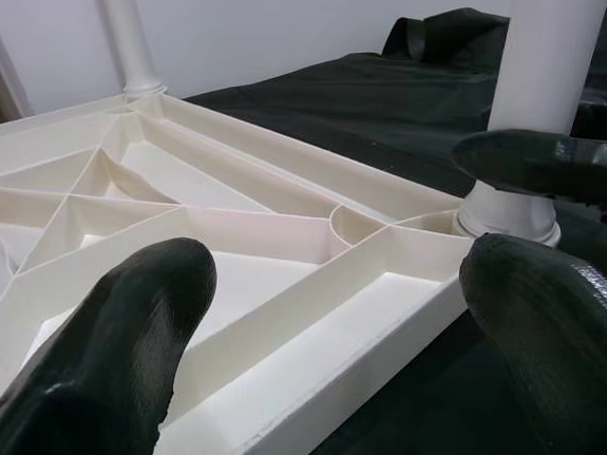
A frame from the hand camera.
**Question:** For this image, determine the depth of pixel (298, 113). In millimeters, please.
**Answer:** It's 506mm away.

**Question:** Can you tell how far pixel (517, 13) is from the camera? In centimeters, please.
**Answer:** 17.5cm from the camera.

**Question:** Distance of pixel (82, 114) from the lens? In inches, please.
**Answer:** I'd say 18.5in.

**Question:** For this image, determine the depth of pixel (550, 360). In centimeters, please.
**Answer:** Close to 7.1cm.

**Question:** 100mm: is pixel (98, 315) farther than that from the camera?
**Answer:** No

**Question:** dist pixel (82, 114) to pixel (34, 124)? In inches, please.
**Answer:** Best guess: 1.9in.

